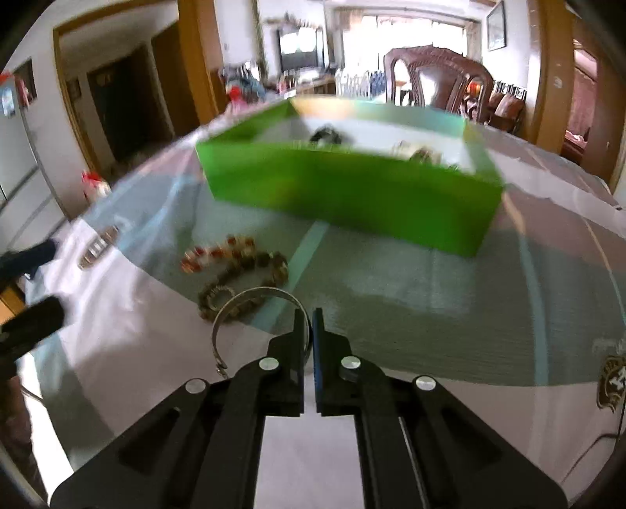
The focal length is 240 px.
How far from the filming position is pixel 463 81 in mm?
586

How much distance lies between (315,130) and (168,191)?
24.5 centimetres

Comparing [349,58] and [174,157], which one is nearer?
[174,157]

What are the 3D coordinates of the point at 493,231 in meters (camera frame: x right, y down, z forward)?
(0.185, -0.023, 0.190)

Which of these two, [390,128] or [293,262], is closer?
[293,262]

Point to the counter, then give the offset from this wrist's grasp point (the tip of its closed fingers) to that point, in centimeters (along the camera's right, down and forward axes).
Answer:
[392,280], offset (5.9, -1.8, 3.8)

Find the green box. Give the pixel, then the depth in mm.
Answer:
[352, 196], 183 mm

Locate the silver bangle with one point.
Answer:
(249,309)

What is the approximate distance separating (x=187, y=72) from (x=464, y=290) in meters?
3.652

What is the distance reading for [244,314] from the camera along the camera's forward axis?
159 millimetres

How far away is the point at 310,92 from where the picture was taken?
3543 millimetres

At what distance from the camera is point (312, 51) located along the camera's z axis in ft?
12.057

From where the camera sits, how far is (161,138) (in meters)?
3.415

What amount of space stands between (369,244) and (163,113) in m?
4.474

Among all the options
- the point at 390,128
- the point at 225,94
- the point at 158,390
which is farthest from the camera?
the point at 225,94

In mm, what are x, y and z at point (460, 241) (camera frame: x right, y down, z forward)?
(120, -10, 165)

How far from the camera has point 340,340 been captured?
3.81 inches

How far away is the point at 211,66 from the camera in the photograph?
2203mm

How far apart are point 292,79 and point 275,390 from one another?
4.202 metres

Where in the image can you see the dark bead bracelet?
(249, 278)

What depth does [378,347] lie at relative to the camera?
0.444 feet
